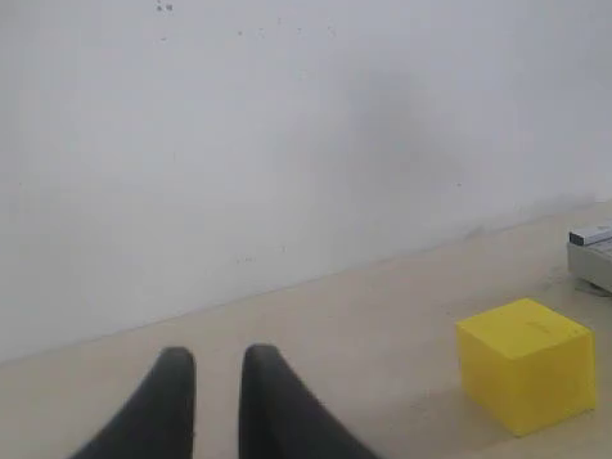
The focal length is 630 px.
[request] Ignore everything else; how wide is the cube near column 527, row 364?
[reply] The cube near column 527, row 364 has a width of 0.09 metres.
[request] distance from camera to the cube near column 527, row 364?
[reply] Seen from the camera, the cube near column 527, row 364 lies at a depth of 0.40 metres.
